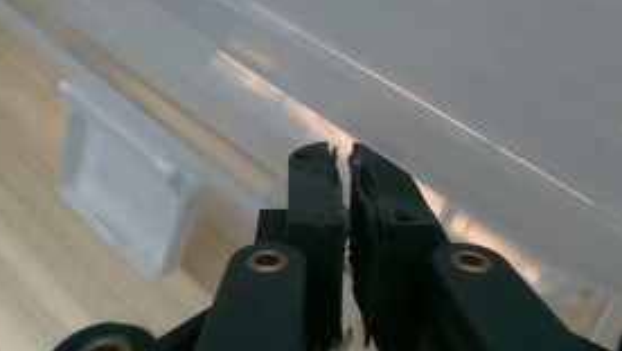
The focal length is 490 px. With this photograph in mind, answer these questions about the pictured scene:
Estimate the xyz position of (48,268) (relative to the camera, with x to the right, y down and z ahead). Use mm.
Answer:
(-133, 47, 245)

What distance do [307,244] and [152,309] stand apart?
180 millimetres

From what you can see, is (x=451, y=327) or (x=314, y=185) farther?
(x=314, y=185)

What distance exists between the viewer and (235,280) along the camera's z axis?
2.72 inches

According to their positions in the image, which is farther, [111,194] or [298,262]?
[111,194]

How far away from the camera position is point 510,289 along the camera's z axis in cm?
6.9

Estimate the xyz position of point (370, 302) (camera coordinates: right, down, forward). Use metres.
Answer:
(0.010, 0.021, 0.084)

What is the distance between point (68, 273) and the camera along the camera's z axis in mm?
245

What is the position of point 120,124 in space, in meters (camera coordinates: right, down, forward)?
(-0.065, -0.017, 0.164)

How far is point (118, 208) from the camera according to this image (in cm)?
19.2

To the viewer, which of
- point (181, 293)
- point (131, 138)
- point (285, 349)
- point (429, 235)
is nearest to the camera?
point (285, 349)

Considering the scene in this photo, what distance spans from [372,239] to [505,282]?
0.073ft

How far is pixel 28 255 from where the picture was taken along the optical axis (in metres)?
0.249

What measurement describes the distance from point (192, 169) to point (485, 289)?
0.369 feet

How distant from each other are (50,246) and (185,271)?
0.074 metres

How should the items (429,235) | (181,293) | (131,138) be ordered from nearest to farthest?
(429,235) < (131,138) < (181,293)

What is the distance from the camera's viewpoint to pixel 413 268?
0.266ft

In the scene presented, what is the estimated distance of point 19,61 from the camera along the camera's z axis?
31.4cm

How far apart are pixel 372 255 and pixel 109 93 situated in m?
0.129

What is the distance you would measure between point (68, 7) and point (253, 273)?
0.331 m

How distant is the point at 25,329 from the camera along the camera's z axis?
231mm

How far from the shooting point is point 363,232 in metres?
0.088

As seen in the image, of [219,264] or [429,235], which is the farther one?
[219,264]
